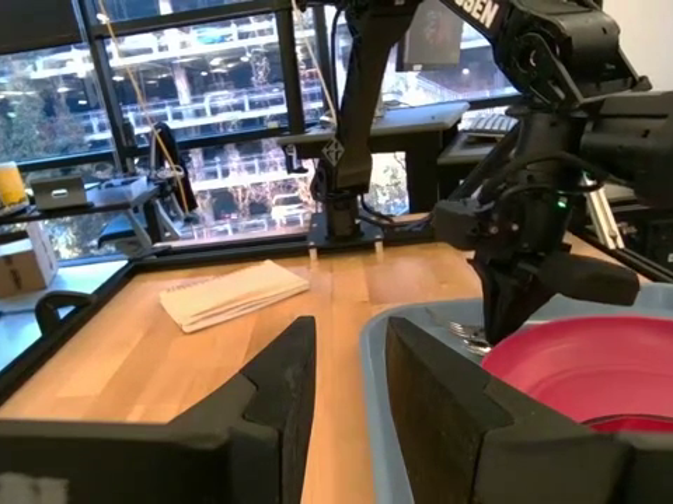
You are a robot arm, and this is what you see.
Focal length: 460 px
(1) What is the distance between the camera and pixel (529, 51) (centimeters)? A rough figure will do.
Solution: 39 cm
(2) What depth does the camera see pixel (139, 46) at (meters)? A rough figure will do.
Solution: 2.95 m
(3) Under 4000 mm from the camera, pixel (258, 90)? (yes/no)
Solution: yes
